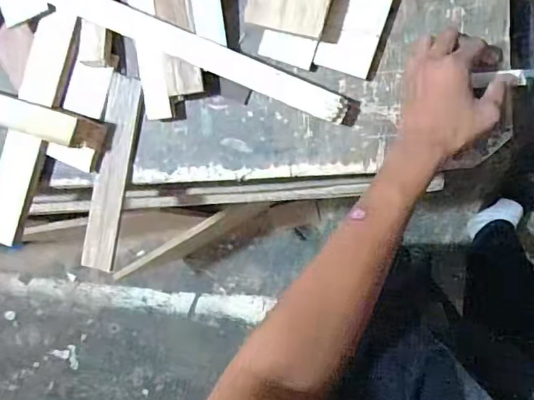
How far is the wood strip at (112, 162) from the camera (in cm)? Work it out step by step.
Opposite edges: (130, 77), (97, 270)
Actual size ≈ 22.8 cm
Size in pixels = √((130 - 97)² + (270 - 77)²) = 196 px
Focal length ≈ 510 px
Depth = focal length × actual size / size in pixels = 510 × 22.8 / 196 = 59.3 cm
